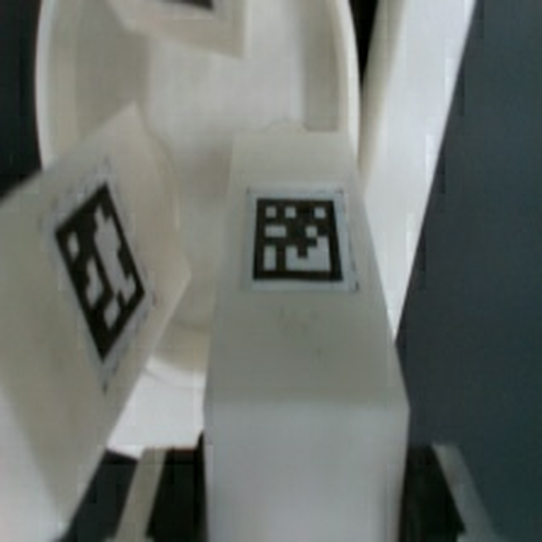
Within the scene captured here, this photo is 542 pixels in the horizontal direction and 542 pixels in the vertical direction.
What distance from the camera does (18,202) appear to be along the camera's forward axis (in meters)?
0.082

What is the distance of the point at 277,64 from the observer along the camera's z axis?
0.139 m

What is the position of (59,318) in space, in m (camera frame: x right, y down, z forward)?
(-0.048, 0.006, 0.085)

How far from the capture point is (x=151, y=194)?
0.120m

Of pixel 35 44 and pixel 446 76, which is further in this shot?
pixel 35 44

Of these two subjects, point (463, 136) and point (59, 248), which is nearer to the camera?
point (59, 248)

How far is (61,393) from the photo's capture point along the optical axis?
0.082 m

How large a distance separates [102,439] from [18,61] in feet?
0.334

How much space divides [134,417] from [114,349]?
0.166 ft

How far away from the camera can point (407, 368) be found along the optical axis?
0.173 meters

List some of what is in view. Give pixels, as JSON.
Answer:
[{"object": "white stool leg", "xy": [298, 315]}]

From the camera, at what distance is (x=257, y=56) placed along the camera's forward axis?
139 mm

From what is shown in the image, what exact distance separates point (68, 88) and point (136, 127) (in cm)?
3.1

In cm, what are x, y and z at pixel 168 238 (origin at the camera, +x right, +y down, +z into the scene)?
(-3.5, -0.5, 12.4)

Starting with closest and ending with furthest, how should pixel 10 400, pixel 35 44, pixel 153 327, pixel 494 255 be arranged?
pixel 10 400, pixel 153 327, pixel 35 44, pixel 494 255

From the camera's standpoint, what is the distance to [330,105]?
13.4 centimetres

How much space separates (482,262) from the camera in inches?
6.45

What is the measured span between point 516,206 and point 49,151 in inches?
6.93
